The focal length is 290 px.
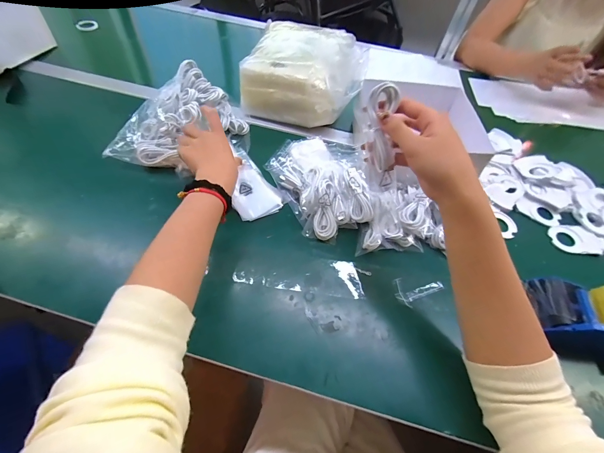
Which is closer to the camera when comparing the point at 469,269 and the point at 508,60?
the point at 469,269

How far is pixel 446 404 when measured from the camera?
338 mm

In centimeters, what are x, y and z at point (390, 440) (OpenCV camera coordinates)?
(15.7, 37.8, 50.4)

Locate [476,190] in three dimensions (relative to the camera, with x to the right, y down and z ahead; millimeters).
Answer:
(168, -34, 275)

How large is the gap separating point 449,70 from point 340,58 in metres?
0.436

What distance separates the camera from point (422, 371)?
365mm

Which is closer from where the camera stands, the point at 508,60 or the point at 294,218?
the point at 294,218

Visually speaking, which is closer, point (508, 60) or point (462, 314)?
point (462, 314)

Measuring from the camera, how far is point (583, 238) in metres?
0.482

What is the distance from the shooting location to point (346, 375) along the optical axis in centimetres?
34.9

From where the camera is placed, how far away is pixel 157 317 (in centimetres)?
25.0

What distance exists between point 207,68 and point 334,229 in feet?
7.111

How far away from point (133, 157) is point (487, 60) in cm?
100.7

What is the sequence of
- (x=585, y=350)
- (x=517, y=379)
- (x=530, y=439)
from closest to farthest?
(x=530, y=439)
(x=517, y=379)
(x=585, y=350)

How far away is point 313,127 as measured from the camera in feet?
1.967

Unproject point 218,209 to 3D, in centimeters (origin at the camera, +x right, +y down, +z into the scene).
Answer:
(-10.9, -2.2, 37.1)

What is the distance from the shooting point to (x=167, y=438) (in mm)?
190

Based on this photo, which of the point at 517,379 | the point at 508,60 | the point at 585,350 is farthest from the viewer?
the point at 508,60

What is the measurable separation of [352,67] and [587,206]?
0.496m

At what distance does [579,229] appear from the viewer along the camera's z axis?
49.0cm

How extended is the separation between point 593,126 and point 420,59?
45.4 cm

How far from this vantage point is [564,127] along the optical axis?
0.711 meters

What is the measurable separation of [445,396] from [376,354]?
91 mm
